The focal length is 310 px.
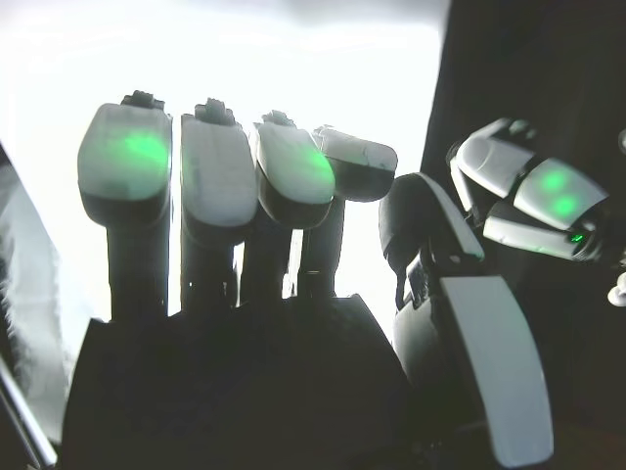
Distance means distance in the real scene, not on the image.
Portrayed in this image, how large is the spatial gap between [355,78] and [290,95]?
0.326 ft

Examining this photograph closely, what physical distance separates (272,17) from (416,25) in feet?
0.705

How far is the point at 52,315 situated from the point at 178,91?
330 mm

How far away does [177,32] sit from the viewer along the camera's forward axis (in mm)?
301

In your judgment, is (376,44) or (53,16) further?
(376,44)

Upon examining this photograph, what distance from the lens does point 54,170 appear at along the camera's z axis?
0.298 m

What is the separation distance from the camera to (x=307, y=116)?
41.7 centimetres

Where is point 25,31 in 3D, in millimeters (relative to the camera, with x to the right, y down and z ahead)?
(-244, -186, 242)

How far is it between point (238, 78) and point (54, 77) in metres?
0.177

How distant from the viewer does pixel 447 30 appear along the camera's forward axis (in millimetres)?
451

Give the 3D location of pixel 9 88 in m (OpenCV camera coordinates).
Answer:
(-0.268, -0.143, 0.253)

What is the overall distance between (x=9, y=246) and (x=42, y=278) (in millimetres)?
53

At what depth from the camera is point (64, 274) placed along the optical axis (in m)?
0.396

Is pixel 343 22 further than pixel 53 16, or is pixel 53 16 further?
pixel 343 22

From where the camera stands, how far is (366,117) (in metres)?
0.462

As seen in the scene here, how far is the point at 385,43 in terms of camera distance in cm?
41.7

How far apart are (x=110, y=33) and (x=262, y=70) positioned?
0.156 m

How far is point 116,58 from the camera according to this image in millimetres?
284

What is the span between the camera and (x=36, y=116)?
271 mm

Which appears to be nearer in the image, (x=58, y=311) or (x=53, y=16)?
(x=53, y=16)

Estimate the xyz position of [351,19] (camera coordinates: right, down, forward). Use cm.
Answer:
(4.6, -29.2, 37.9)
